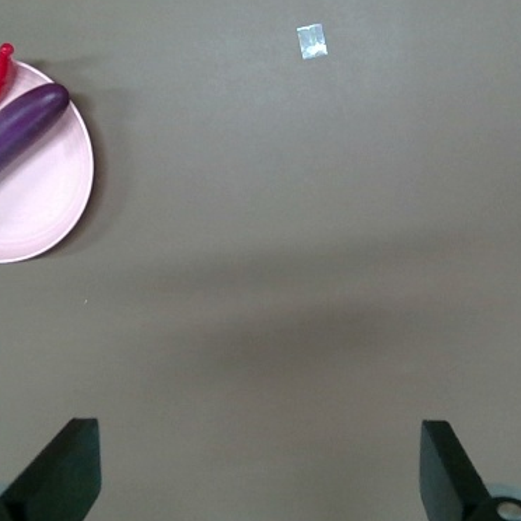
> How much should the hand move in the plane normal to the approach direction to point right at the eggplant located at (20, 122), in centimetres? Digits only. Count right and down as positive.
-24.3, -12.7
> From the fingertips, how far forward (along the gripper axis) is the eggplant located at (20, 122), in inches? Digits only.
13.4
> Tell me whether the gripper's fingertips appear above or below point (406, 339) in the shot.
below
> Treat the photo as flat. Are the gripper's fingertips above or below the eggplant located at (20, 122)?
below
